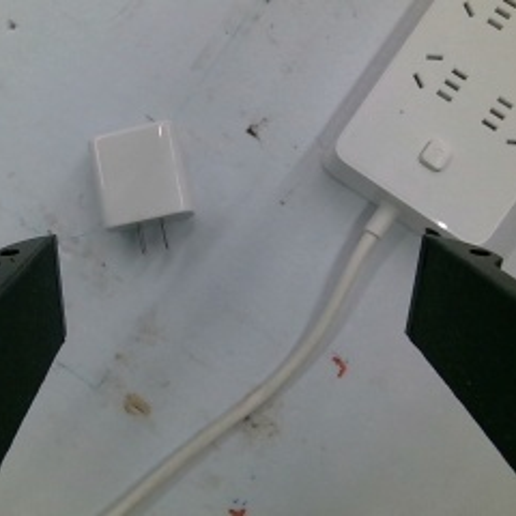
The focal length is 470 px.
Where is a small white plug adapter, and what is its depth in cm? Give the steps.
Location: (142, 188)
Opposite edges: (131, 129), (149, 220)
Span in the image = √((149 − 131)² + (220 − 129)²) = 93 px
Real span ≈ 4.7 cm
Distance from the camera = focal length × real span ÷ span in the image = 470 × 4.7 ÷ 93 = 23.8 cm
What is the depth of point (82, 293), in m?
0.259
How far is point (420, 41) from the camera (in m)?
0.224
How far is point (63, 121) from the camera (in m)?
0.266
